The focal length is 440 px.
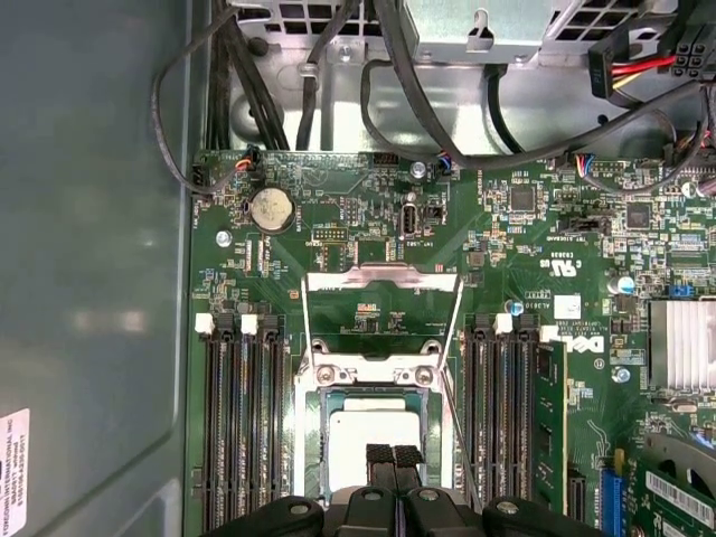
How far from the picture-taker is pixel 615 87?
0.189 meters

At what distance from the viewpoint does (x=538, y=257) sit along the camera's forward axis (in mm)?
217

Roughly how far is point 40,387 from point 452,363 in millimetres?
163

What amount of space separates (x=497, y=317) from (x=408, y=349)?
1.76 inches

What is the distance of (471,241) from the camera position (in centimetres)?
21.7

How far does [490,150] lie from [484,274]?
2.68 inches

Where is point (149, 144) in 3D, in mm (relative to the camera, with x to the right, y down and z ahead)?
(-85, -53, 179)

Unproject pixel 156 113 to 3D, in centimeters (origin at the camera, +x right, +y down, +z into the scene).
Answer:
(-8.1, -6.5, 17.7)

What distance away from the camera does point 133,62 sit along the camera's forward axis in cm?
16.5

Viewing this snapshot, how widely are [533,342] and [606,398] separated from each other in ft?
0.163

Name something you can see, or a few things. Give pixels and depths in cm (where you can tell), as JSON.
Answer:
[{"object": "case wall", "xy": [88, 280], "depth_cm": 13.9}, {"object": "cpu cover", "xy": [382, 278]}]

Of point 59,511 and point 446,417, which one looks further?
point 446,417

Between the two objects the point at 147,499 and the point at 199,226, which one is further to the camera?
the point at 199,226

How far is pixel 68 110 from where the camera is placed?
0.421 ft

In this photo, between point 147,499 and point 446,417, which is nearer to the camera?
point 147,499

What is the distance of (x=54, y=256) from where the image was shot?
123 mm

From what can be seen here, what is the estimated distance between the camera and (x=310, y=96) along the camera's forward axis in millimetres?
233

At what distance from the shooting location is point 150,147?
0.590 ft
